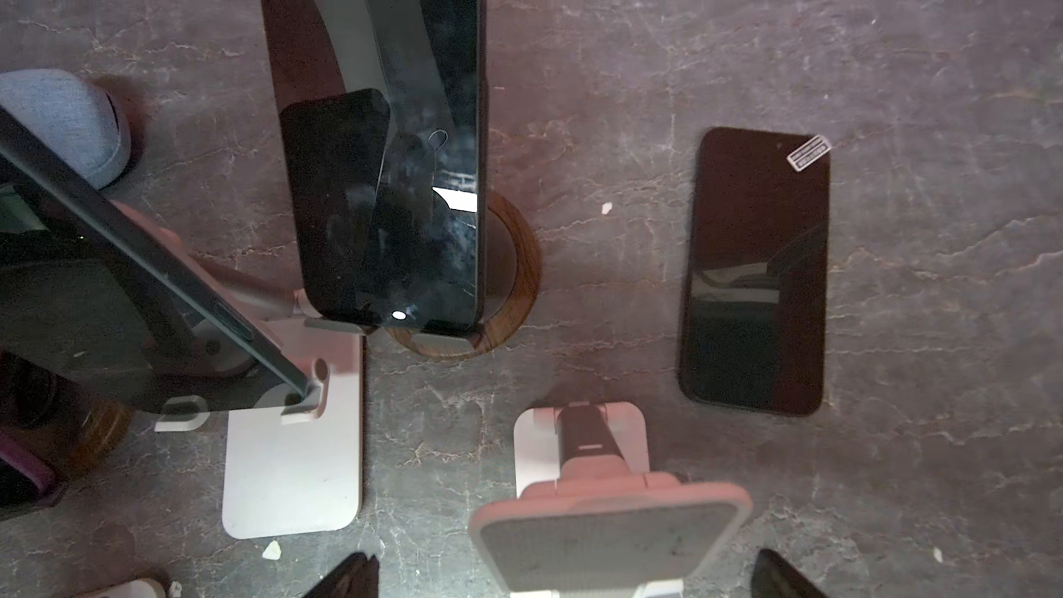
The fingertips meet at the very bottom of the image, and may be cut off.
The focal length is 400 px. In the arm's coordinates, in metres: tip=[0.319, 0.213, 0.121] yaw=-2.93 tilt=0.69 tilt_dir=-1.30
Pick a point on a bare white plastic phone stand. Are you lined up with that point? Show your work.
Bare white plastic phone stand: at (609, 544)
Where the gripper would land if lowered straight down: (553, 567)
Error right in the picture ≈ 0.014 m
Error up in the picture ≈ 0.005 m
Picture right, in the arm's axes = (cos(yaw), sin(yaw)) = (cos(-2.93), sin(-2.93)) = (-0.978, -0.210)
Picture up, in the arm's axes = (-sin(yaw), cos(yaw)) = (0.210, -0.978)
Move = error right × picture right + error up × picture up = 0.014 × (-0.978, -0.210) + 0.005 × (0.210, -0.978) = (-0.013, -0.008) m
New position = tip + move = (0.319, 0.213) + (-0.013, -0.008) = (0.306, 0.205) m
Length of the move = √((-0.013)² + (-0.008)²) = 0.015 m
Lined up (within 0.02 m)? 0.015 < 0.02, so yes
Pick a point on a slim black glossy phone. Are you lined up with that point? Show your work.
Slim black glossy phone: at (755, 273)
Where the gripper would land if lowered straight down: (553, 567)
Error right in the picture ≈ 0.105 m
Error up in the picture ≈ 0.111 m
Picture right, in the arm's axes = (cos(yaw), sin(yaw)) = (cos(-2.93), sin(-2.93)) = (-0.978, -0.210)
Picture up, in the arm's axes = (-sin(yaw), cos(yaw)) = (0.210, -0.978)
Move = error right × picture right + error up × picture up = 0.105 × (-0.978, -0.210) + 0.111 × (0.210, -0.978) = (-0.079, -0.131) m
New position = tip + move = (0.319, 0.213) + (-0.079, -0.131) = (0.240, 0.082) m
Length of the move = √((-0.079)² + (-0.131)²) = 0.153 m
Lined up (within 0.02 m)? 0.153 ≥ 0.02, so no
